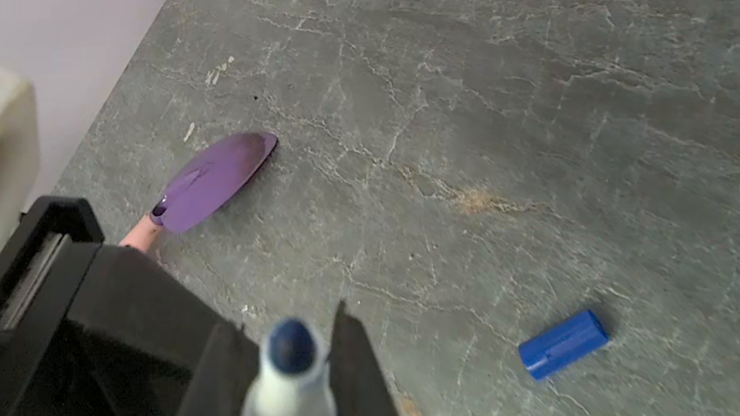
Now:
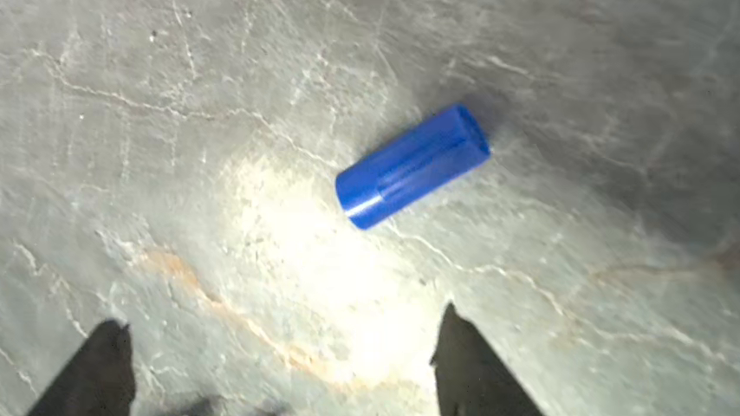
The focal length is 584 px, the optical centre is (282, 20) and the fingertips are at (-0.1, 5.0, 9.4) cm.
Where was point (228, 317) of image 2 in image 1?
out of view
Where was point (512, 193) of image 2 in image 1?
[624, 370]
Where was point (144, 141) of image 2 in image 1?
[398, 321]
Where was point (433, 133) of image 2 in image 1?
[576, 327]
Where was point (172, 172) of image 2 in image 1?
[415, 343]
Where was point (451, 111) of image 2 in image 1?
[585, 315]
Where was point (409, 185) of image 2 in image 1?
[562, 356]
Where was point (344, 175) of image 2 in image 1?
[524, 351]
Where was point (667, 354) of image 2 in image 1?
out of view
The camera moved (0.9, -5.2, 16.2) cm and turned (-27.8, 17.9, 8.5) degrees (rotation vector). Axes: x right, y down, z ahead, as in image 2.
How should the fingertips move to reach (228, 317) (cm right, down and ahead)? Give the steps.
Same point in image 1: out of view, so can't triangulate
Estimated depth ≈ 16.8 cm
Right of the camera ≈ -1.6 cm
Down from the camera ≈ 8.0 cm
From the fingertips = (right, down, depth) − fingertips = (-1.6, 8.0, 16.8) − (-0.1, 5.0, 9.4) = (-1.5, 3.0, 7.4) cm
Between the fingers? no
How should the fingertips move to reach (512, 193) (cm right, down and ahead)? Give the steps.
Same point in image 1: (624, 370)
Lens distortion: small, but non-square pixels can throw off triangulation
Estimated depth ≈ 13.0 cm
Right of the camera ≈ 5.1 cm
Down from the camera ≈ 3.6 cm
From the fingertips = (right, down, depth) − fingertips = (5.1, 3.6, 13.0) − (-0.1, 5.0, 9.4) = (5.2, -1.4, 3.6) cm
Between the fingers? no
